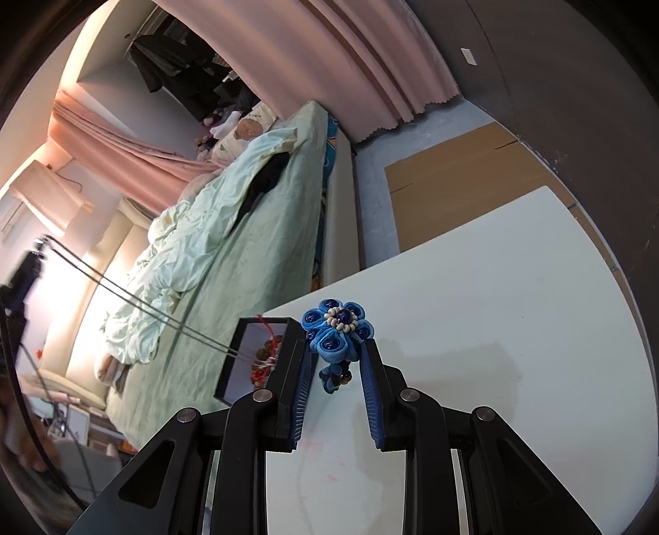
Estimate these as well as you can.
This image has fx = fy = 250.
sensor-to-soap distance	not in frame
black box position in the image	[255, 358]
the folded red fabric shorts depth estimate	not in the image
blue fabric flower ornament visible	true
